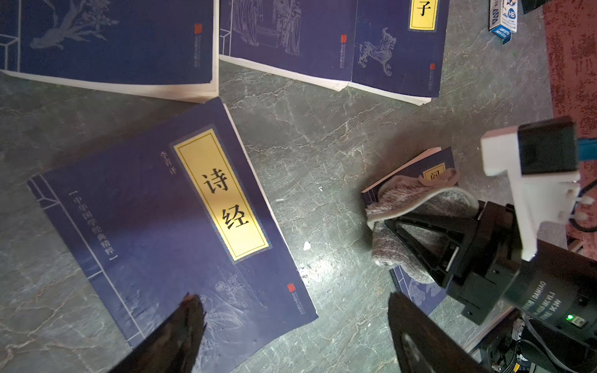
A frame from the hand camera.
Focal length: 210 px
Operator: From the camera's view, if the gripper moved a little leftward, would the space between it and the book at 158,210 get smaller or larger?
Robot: Smaller
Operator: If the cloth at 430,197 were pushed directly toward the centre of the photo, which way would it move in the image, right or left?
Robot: Left
